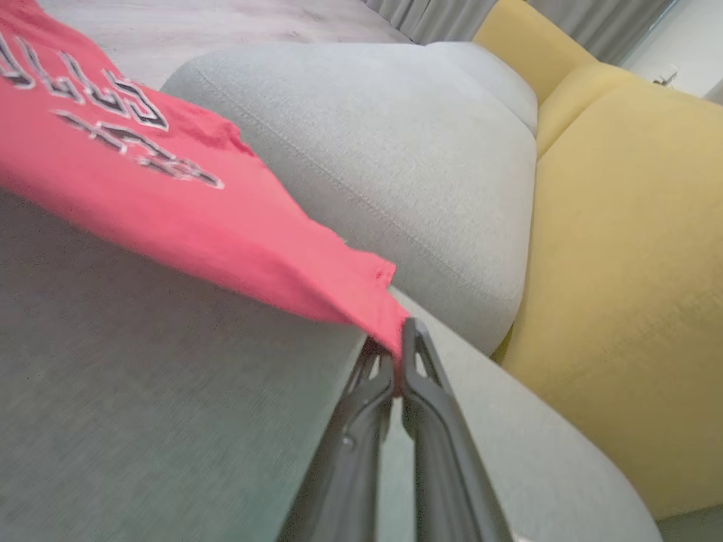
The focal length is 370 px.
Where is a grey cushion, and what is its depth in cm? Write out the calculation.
Position in the image: (397, 151)
Edges: (262, 44), (525, 255)
Apparent size = sqrt((525 - 262)^2 + (255 - 44)^2) = 337 px
Physical size: about 49.9 cm
Distance = focal length * physical size / apparent size = 370 * 49.9 / 337 = 54.8 cm
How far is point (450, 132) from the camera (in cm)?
67.6
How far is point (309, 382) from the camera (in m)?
0.200
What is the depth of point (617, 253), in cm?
46.6
